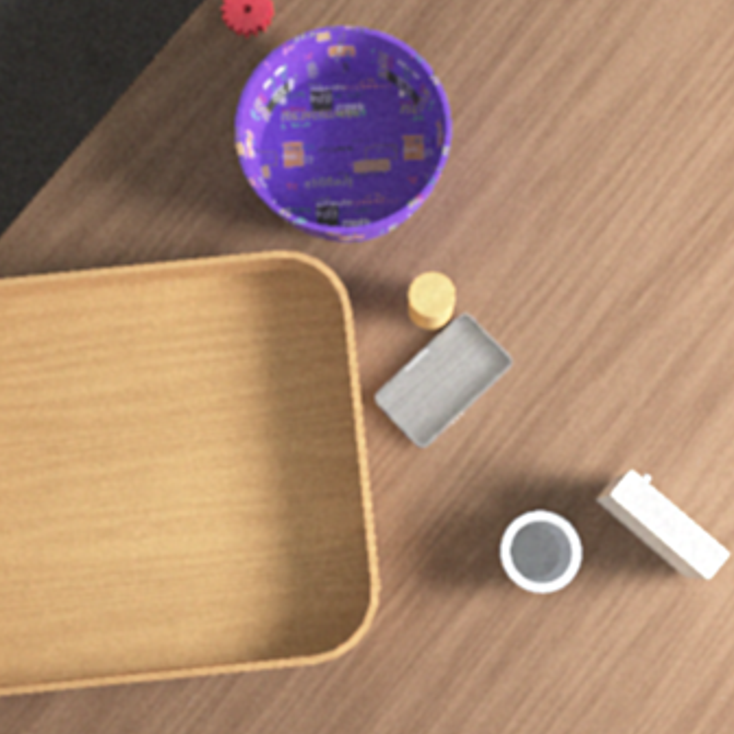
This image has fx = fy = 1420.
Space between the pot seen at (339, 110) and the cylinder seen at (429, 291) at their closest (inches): 1.7
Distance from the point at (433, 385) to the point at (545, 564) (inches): 6.1
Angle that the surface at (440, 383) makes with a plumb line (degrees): 90
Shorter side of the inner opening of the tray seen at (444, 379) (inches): 2.0
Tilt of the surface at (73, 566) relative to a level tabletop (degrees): 0
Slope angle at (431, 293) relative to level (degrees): 0
